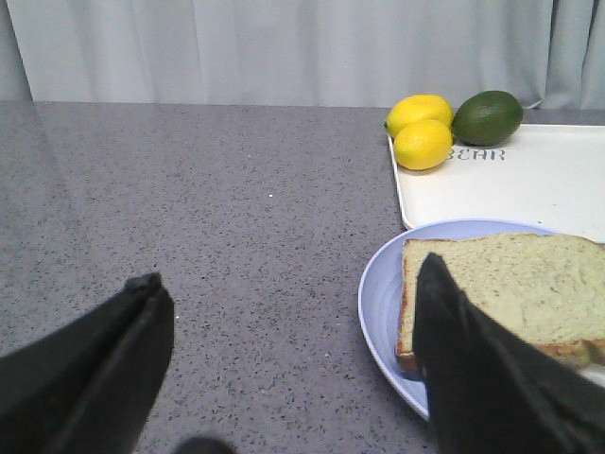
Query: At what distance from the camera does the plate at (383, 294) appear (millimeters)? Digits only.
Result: 363
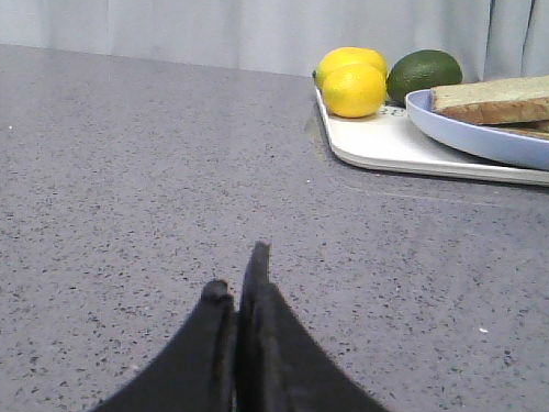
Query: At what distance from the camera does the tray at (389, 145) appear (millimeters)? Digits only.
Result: 508
